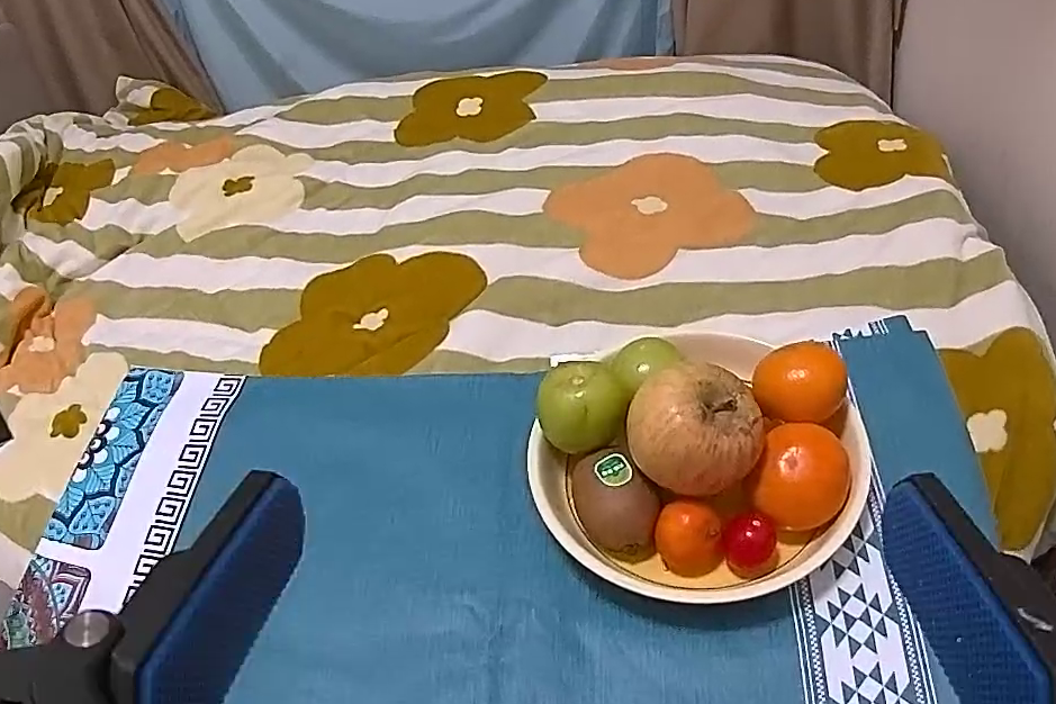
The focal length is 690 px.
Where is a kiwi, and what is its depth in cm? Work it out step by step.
Pixel: (614, 499)
Edge pixels: (591, 453), (639, 550)
Apparent size = √((639 − 591)² + (550 − 453)²) = 108 px
Actual size ≈ 6.0 cm
Distance from the camera = focal length × actual size ÷ apparent size = 690 × 6.0 ÷ 108 = 38.3 cm
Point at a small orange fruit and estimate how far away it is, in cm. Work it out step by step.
Pixel: (801, 382)
Edge pixels: (799, 343), (799, 421)
Apparent size = 421 − 343 = 78 px
Actual size ≈ 4.6 cm
Distance from the camera = focal length × actual size ÷ apparent size = 690 × 4.6 ÷ 78 = 40.7 cm
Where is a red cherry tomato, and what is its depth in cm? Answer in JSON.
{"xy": [751, 540], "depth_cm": 33.8}
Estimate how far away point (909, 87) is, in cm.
134.1
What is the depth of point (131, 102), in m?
1.473
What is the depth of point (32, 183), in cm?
103.4
